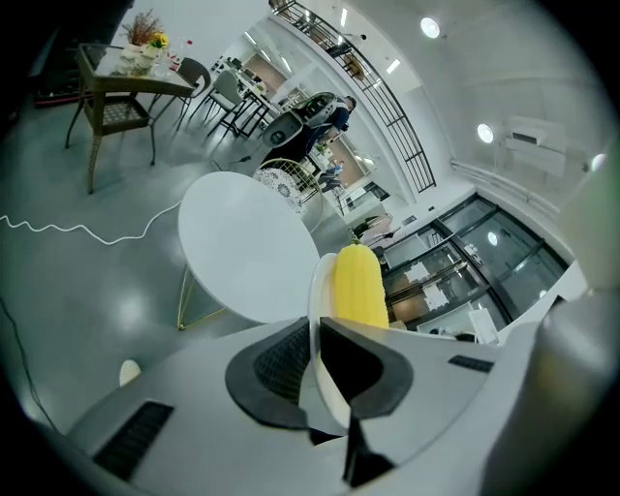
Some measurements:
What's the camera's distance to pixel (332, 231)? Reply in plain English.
368.6 centimeters, roughly.

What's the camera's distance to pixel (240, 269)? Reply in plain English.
29.3 centimeters, roughly.

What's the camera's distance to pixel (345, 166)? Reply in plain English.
548.6 centimeters, roughly.

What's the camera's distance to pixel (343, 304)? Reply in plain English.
12.8 centimeters, roughly.

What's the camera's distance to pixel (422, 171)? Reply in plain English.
403.4 centimeters, roughly.

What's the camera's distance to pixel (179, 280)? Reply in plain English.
62.6 centimeters, roughly.

